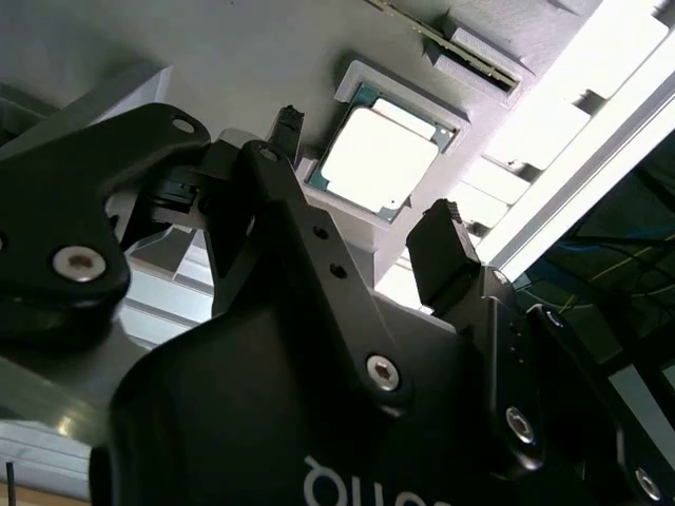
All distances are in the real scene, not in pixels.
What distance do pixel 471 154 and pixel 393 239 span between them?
0.200 ft

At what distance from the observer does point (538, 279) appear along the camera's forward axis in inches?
50.98

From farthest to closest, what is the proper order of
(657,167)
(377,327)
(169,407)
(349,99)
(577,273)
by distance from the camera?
(577,273) > (657,167) > (349,99) > (377,327) > (169,407)

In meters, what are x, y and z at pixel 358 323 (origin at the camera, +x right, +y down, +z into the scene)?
(0.004, 0.013, 0.075)

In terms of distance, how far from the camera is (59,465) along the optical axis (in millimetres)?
462

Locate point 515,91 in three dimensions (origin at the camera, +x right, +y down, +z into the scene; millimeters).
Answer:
(66, -59, 153)

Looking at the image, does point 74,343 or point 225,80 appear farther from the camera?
point 225,80

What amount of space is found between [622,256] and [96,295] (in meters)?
1.46

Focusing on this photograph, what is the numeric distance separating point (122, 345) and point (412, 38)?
0.510ft

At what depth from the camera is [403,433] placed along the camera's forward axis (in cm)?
6.9

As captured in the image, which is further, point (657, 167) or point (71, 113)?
point (657, 167)

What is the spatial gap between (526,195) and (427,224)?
93 millimetres

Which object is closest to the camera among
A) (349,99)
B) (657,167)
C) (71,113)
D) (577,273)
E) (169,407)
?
(169,407)

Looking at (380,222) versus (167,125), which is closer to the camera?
(167,125)

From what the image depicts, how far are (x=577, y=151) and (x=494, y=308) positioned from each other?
137 millimetres

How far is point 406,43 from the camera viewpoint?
0.549 feet

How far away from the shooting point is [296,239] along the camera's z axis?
86 millimetres

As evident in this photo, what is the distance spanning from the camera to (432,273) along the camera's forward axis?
0.456 feet

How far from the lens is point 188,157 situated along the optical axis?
4.00 inches

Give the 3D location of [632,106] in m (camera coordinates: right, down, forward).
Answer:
(0.133, -0.065, 0.185)

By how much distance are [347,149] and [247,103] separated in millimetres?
50

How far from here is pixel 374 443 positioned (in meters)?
0.07

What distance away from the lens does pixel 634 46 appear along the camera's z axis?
0.17 m
